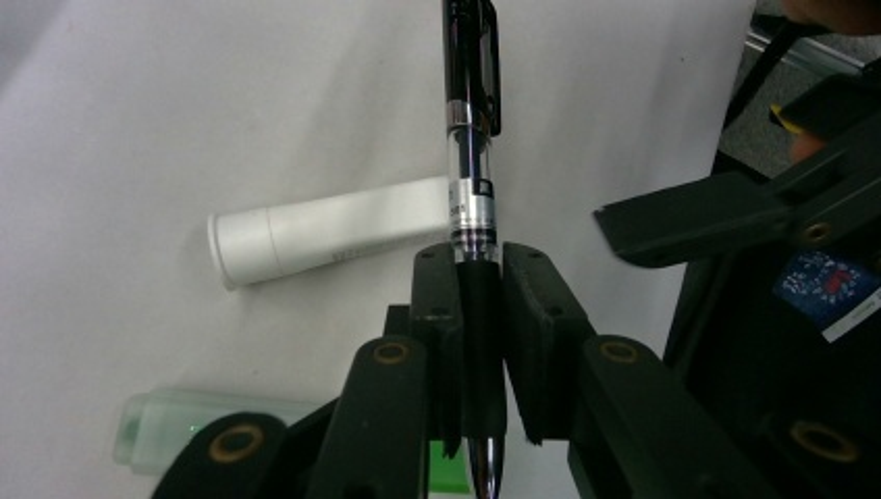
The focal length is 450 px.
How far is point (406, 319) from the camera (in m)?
0.090
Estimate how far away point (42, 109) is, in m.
0.164
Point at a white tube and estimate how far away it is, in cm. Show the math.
Location: (277, 242)
Endpoints: (326, 197), (337, 261)
Size in pixels = √((337 - 326)² + (261 - 197)²) = 65 px
True size ≈ 2.2 cm
Depth = focal length × true size / size in pixels = 450 × 2.2 / 65 = 15.2 cm
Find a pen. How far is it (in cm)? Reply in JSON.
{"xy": [468, 75], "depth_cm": 9.8}
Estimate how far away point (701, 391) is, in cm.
25.4
